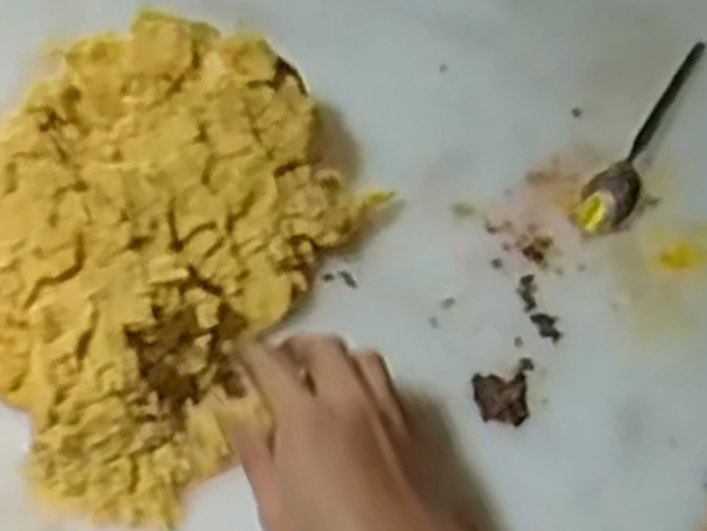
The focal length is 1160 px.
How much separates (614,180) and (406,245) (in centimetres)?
12.6

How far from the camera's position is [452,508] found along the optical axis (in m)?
0.493

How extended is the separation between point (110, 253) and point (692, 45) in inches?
16.23

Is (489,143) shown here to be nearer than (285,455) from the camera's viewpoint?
No

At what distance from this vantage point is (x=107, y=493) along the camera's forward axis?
1.661ft

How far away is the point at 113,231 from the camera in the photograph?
0.531m

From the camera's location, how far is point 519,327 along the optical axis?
0.602 meters

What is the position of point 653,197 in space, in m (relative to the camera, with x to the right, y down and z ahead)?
(0.170, -0.039, 0.674)

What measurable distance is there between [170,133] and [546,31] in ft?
0.907

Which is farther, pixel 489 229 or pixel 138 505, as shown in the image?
pixel 489 229

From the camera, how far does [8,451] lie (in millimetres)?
516

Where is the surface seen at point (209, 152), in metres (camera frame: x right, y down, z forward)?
(-0.070, -0.055, 0.564)

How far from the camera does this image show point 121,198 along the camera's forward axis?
21.32 inches

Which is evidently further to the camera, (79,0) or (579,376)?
(79,0)

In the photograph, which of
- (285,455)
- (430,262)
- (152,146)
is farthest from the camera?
(430,262)

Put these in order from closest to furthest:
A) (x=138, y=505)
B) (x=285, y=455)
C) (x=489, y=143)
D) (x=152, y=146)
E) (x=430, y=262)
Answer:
1. (x=285, y=455)
2. (x=138, y=505)
3. (x=152, y=146)
4. (x=430, y=262)
5. (x=489, y=143)

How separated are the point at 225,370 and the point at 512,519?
0.495ft

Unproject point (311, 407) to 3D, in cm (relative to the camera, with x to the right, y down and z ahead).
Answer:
(-1.6, 5.5, 45.3)

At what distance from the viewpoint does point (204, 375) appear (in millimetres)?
546

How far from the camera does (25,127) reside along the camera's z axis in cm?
54.6

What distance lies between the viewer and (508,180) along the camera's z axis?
0.673 m

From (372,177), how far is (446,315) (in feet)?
0.338

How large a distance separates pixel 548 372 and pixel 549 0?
27.8cm
